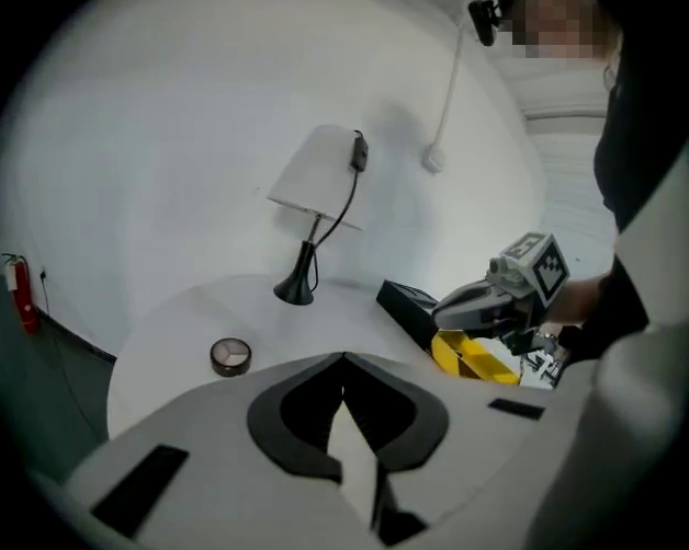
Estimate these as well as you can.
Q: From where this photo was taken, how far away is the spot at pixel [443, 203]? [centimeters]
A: 63.3 centimeters
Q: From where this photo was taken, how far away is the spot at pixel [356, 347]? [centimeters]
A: 29.3 centimeters
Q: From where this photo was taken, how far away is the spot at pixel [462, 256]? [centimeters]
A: 80.7 centimeters
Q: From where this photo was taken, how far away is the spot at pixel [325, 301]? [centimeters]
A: 42.7 centimeters
